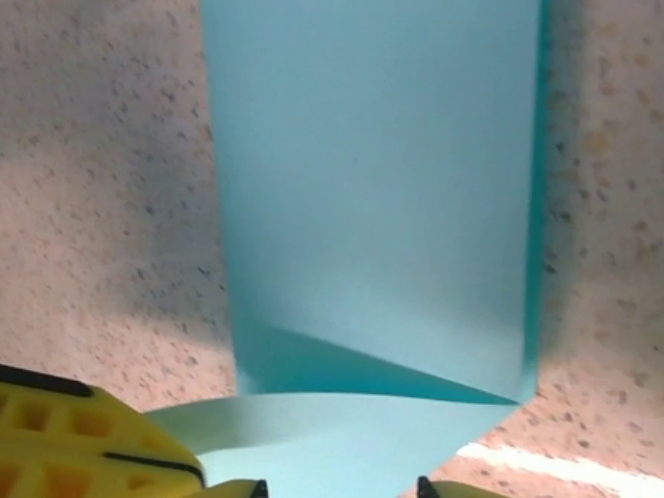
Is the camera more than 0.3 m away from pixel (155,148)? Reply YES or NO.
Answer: NO.
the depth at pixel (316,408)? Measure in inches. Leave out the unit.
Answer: 6.2
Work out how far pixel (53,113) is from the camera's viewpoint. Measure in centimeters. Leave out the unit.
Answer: 24.0
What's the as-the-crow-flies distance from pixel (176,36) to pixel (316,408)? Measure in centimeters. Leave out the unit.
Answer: 11.5
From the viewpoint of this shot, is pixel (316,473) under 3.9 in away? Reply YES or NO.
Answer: NO.
